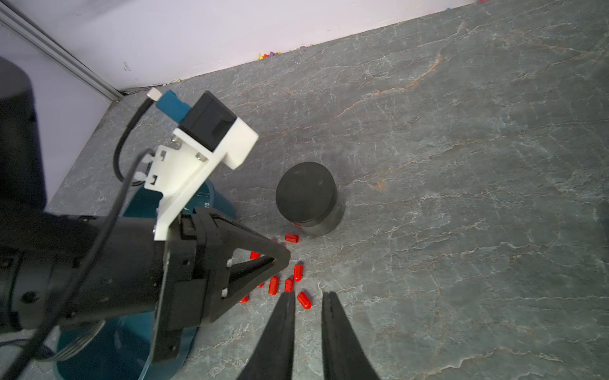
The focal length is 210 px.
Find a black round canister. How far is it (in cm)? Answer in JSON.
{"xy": [309, 205], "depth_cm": 22.5}
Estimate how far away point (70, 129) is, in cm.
57.8
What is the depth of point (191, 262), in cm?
12.6
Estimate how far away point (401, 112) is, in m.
0.306
